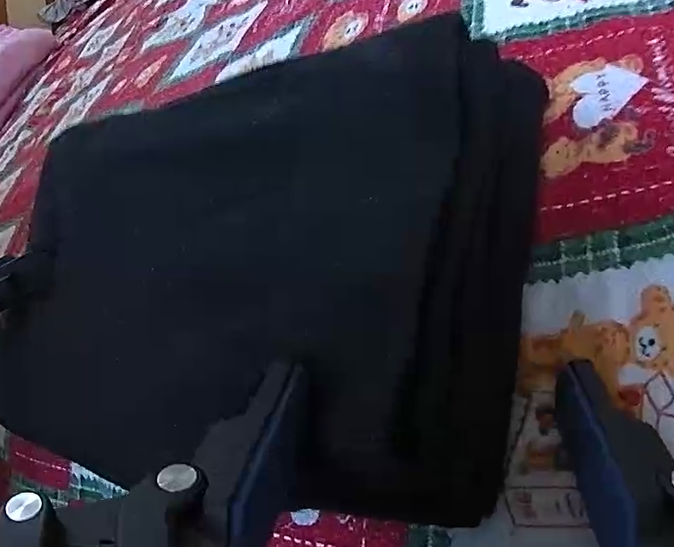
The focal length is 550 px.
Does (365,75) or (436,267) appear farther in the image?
(365,75)

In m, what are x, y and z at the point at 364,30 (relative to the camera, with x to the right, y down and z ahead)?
(0.011, -0.122, 0.259)

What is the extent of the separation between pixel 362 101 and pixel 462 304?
0.067m

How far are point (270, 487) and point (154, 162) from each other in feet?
0.491

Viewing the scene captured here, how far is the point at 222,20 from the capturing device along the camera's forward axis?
1.424 ft

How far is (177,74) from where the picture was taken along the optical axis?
399mm

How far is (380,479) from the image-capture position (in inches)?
4.32

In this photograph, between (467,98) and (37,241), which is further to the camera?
(37,241)

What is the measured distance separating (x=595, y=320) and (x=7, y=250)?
42.3 centimetres

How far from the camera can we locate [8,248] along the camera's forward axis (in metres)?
0.384

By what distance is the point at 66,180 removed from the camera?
9.74 inches

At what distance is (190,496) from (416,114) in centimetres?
10.8

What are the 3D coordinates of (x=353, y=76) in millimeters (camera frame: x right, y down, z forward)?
(4, -58, 156)

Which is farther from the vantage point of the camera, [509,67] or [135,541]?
[509,67]

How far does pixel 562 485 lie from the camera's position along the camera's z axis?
10.3 cm

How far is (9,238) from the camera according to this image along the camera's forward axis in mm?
397

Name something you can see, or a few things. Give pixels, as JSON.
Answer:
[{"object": "black pants", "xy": [282, 240]}]

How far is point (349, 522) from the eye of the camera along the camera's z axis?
5.25 inches
